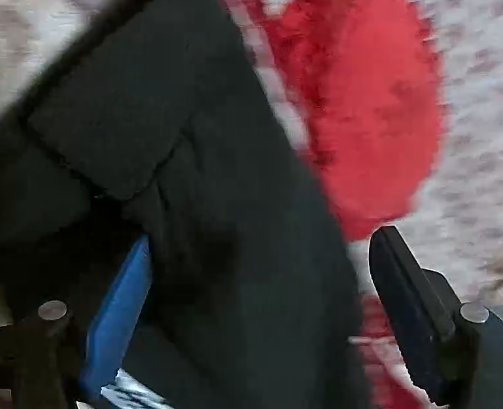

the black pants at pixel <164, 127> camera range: 14.6 centimetres
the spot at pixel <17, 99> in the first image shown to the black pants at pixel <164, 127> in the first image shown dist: 5.6 centimetres
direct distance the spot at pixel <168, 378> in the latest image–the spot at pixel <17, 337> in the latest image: 11.7 centimetres
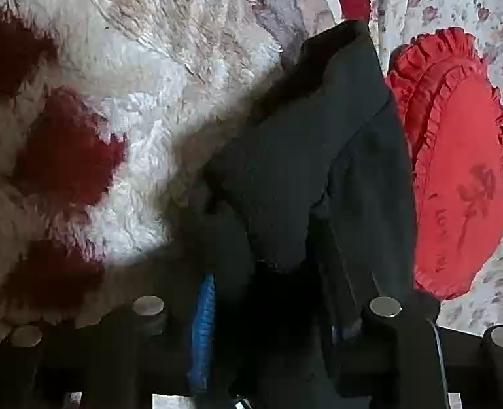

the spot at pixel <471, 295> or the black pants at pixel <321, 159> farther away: the spot at pixel <471, 295>
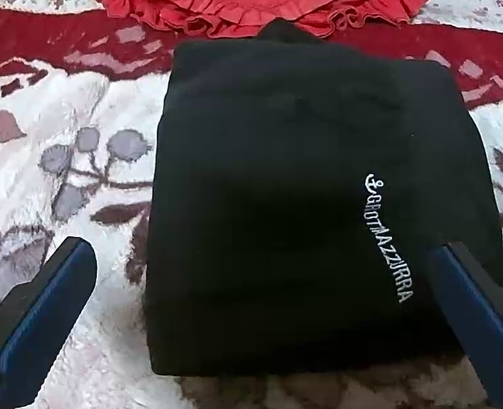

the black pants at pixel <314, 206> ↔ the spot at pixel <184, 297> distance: 7.0 centimetres
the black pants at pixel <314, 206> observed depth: 18.0 centimetres
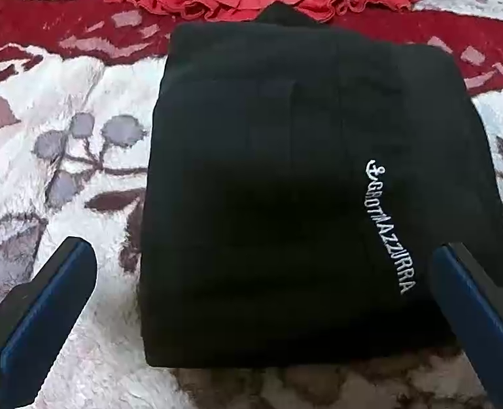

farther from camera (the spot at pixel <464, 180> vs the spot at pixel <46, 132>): the spot at pixel <46, 132>
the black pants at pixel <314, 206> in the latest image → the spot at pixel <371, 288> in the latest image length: 4.3 centimetres
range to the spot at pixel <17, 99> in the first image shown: 12.3 centimetres
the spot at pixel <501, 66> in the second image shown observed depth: 58.3 centimetres
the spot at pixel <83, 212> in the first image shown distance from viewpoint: 12.9 centimetres
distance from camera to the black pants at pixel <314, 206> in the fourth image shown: 17.2 centimetres
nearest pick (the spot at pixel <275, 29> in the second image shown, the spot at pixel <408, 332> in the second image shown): the spot at pixel <408, 332> in the second image shown
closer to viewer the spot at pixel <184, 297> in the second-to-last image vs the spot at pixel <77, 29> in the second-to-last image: the spot at pixel <184, 297> in the second-to-last image
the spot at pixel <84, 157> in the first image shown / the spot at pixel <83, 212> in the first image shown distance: 1.9 centimetres
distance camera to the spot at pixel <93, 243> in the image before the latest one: 21.9 centimetres
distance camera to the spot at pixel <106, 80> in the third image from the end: 9.3 centimetres
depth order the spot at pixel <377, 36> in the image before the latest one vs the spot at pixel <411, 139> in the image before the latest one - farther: the spot at pixel <377, 36> in the image before the latest one
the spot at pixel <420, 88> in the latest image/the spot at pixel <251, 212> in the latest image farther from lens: the spot at pixel <420, 88> in the latest image
